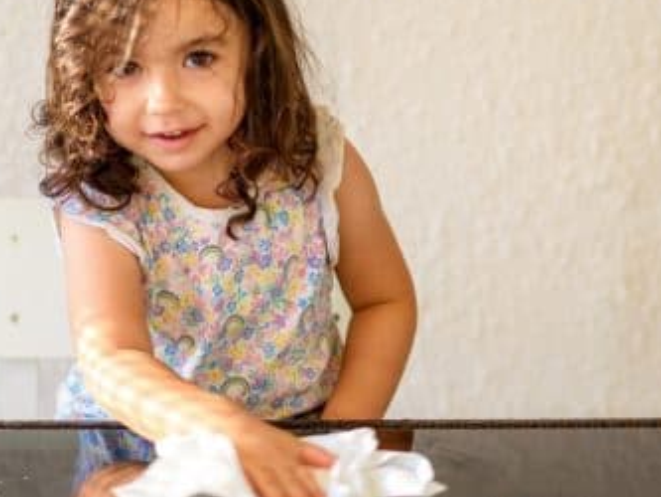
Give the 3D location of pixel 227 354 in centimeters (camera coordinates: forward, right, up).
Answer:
(166, -9, -9)

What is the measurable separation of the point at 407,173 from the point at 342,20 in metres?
0.22

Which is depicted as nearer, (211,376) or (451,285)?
(211,376)

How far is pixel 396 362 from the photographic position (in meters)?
1.65

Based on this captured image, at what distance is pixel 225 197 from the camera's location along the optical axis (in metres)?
1.64

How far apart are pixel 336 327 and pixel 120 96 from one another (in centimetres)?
38

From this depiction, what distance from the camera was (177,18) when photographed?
1.46m

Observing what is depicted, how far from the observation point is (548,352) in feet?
8.62

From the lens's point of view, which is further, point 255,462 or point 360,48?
point 360,48

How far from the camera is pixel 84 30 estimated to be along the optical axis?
1469mm

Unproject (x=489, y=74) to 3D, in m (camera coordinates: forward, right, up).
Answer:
(2.52, 0.21, 0.23)

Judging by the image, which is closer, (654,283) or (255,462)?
(255,462)

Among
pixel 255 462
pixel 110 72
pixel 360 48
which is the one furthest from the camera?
pixel 360 48

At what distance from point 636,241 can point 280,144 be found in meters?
1.09

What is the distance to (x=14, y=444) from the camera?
126cm

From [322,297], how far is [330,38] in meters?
0.86

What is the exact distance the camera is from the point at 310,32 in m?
2.48

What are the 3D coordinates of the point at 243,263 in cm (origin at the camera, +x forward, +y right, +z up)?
(166, -8, -1)

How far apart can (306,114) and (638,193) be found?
1.05 metres

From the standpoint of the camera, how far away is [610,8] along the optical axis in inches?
99.1

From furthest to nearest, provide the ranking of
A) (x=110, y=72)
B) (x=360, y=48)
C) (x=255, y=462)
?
(x=360, y=48) → (x=110, y=72) → (x=255, y=462)

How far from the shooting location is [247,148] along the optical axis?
161cm

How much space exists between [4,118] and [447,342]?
26.6 inches
